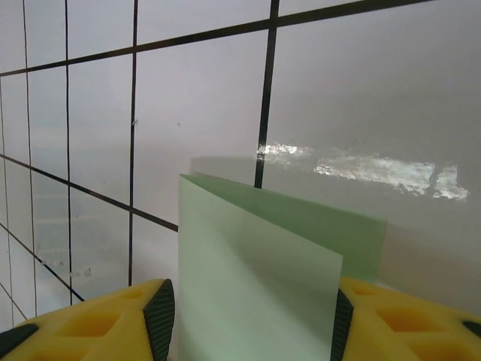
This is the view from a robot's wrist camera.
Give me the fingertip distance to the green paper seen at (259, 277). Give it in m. 0.025
